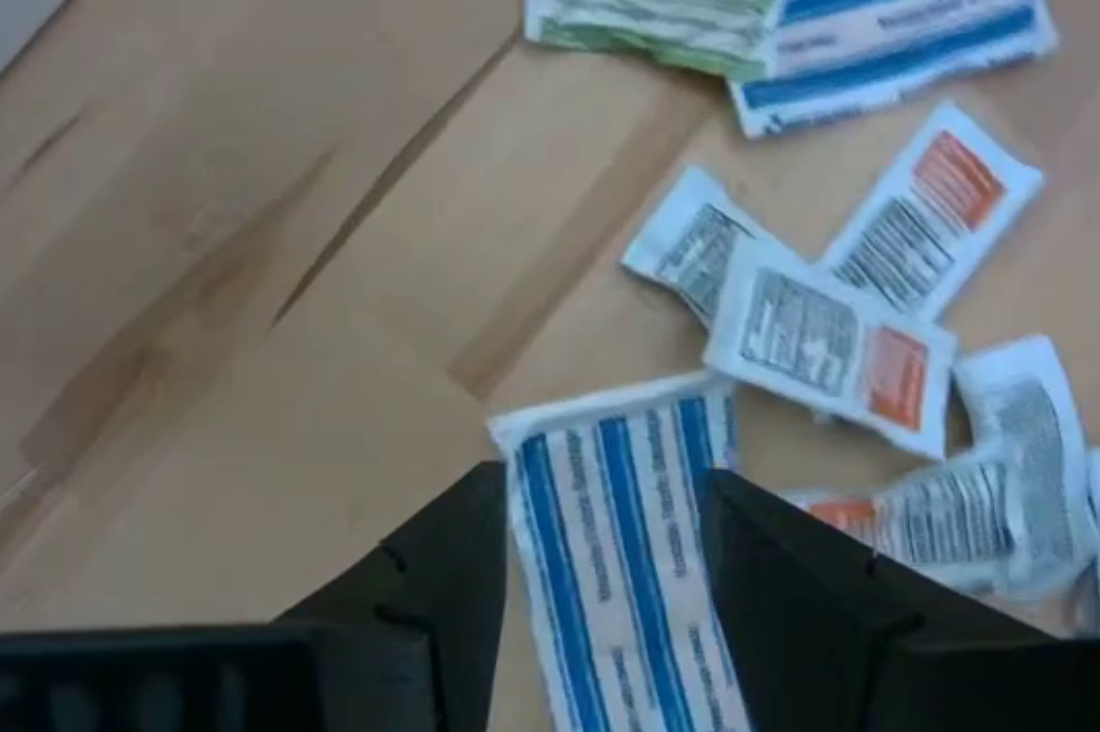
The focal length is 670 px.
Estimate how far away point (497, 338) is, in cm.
14.3
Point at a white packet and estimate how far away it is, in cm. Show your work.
Pixel: (948, 199)
Edges: (881, 180), (982, 259)
Size in pixels = √((982 - 881)² + (259 - 180)²) = 128 px
Physical size ≈ 3.2 cm
Depth = focal length × physical size / size in pixels = 670 × 3.2 / 128 = 16.8 cm
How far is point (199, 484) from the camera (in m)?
0.13
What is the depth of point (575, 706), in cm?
14.2
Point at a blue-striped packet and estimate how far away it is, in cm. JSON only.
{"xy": [613, 451], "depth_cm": 14.4}
